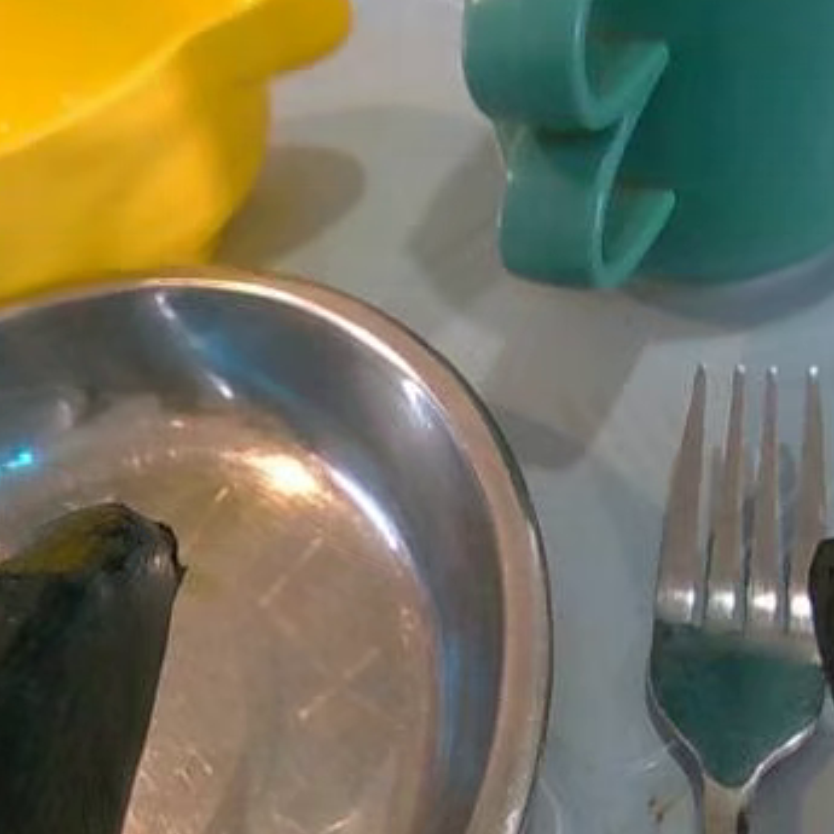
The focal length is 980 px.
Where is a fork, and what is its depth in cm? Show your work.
Location: (738, 685)
Edge pixels: (670, 726), (813, 726)
Apparent size = 813 - 670 = 143 px
Real size ≈ 1.7 cm
Depth = focal length × real size / apparent size = 980 × 1.7 / 143 = 11.7 cm
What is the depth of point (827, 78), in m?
0.131
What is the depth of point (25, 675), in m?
0.068
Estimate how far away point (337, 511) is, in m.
0.160
